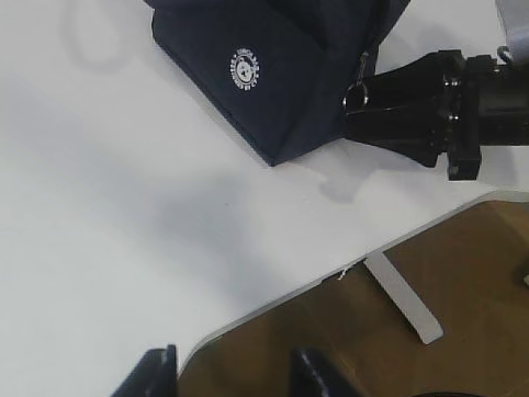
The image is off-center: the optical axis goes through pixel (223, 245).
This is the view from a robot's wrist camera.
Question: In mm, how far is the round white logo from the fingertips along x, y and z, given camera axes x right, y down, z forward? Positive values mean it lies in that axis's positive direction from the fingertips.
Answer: (15, -186, 345)

